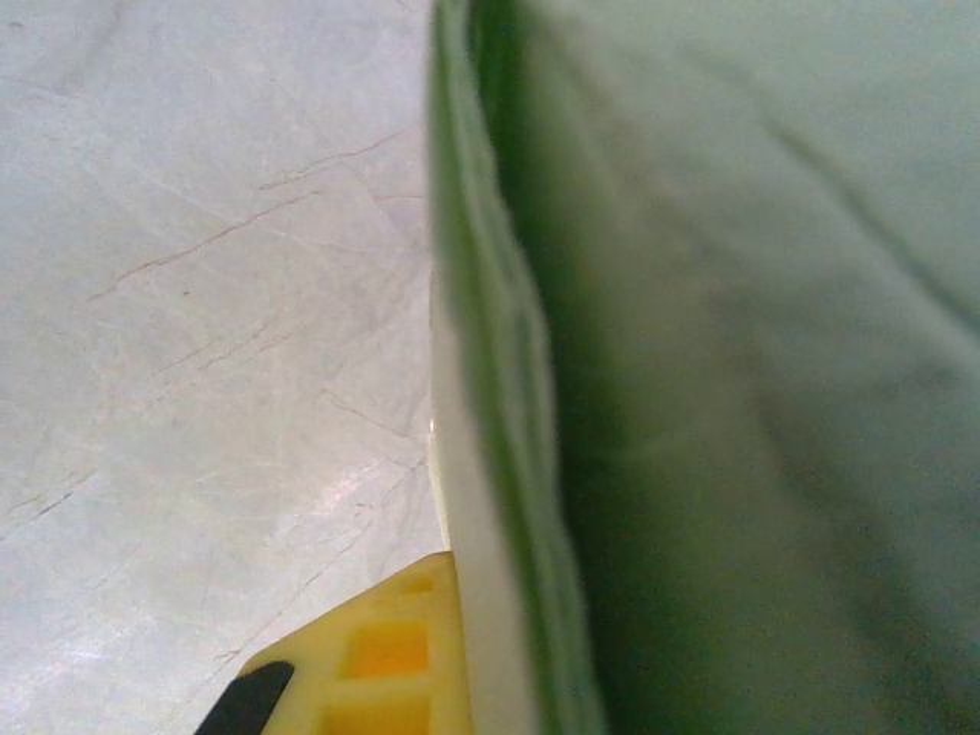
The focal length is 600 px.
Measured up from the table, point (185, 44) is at 0.000 m.
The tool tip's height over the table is 0.121 m.
